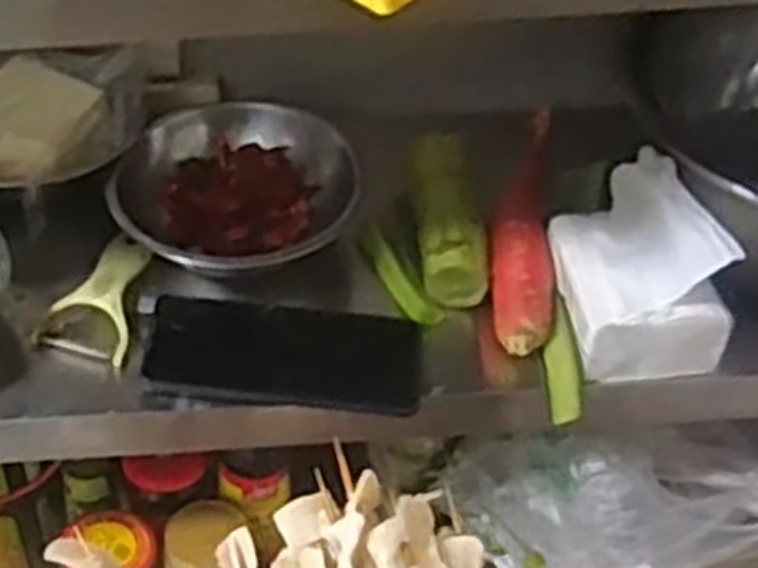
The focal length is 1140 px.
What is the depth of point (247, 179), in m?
0.72
